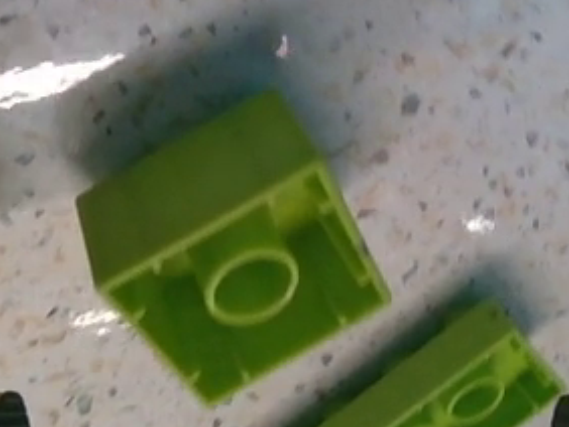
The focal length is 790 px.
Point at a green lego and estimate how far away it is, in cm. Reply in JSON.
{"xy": [226, 248], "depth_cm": 10.0}
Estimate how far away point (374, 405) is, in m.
0.15
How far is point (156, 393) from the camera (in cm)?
14.3
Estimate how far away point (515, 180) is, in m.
0.14
